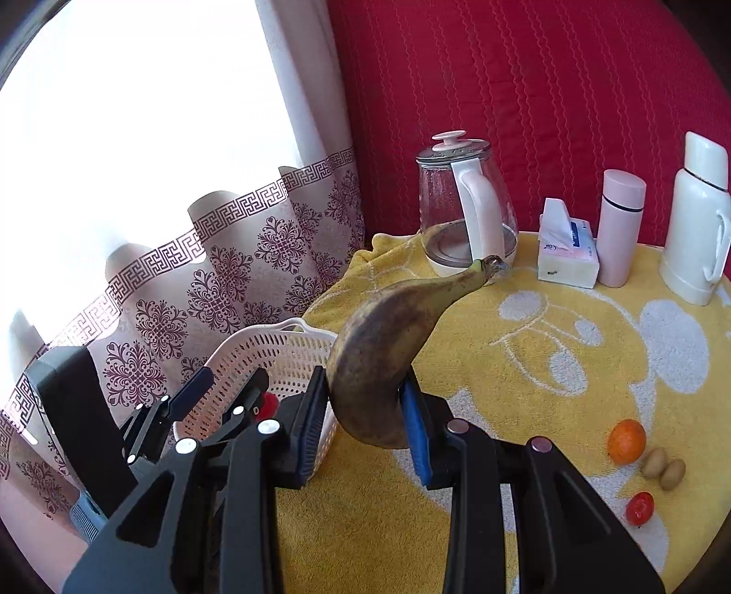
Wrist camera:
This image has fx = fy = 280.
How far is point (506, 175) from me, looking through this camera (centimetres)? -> 63.8 cm
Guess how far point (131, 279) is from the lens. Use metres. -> 0.391 m
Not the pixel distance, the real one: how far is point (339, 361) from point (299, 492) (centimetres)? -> 18.6 cm
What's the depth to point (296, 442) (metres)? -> 0.074 m
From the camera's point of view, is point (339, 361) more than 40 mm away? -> Yes
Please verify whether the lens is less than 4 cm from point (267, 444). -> No
